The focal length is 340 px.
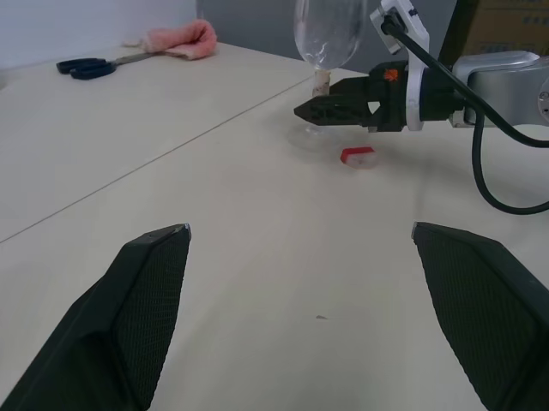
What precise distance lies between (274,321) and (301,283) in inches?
1.36

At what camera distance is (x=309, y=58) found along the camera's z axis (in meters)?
0.330

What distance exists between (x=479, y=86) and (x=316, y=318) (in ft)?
0.737

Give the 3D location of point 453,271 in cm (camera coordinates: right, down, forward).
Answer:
(4.4, 1.6, 8.2)

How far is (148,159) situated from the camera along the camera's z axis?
32.9 cm

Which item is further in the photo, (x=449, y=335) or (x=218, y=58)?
(x=218, y=58)

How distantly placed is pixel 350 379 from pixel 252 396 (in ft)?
0.170

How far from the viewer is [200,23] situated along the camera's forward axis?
0.623m

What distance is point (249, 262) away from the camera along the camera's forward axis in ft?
0.777

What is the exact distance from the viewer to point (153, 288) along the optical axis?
7.4 cm

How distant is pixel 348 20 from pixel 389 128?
102mm

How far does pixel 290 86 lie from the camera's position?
51.6 centimetres

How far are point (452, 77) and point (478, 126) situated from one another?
0.045 m

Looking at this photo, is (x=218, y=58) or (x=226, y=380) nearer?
(x=226, y=380)

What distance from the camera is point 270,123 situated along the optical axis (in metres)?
0.408

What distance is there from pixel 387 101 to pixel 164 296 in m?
0.280

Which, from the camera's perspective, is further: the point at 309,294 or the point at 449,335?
the point at 309,294

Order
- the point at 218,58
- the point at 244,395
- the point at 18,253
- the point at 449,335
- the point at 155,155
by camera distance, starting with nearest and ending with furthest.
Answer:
the point at 449,335
the point at 244,395
the point at 18,253
the point at 155,155
the point at 218,58

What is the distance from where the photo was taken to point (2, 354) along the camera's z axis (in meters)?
0.179

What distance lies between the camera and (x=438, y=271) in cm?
8.9

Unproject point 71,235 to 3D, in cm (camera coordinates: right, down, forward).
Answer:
(-14.9, 2.1, 24.6)

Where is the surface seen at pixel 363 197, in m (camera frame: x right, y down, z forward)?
(0.080, -0.009, 0.306)

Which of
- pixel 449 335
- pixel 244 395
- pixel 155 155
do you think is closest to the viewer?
pixel 449 335
